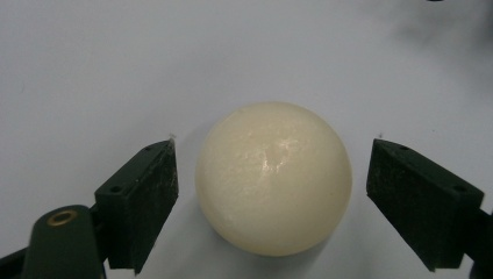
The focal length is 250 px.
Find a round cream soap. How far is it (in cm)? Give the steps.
Location: (272, 171)
Edge pixels: (195, 179), (350, 179)
Span in pixels = 350 - 195 = 155 px
Actual span ≈ 6.5 cm
Depth = focal length · actual span / span in pixels = 250 · 6.5 / 155 = 10.5 cm
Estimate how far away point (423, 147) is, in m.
0.144
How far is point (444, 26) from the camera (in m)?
0.186
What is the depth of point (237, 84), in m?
0.161
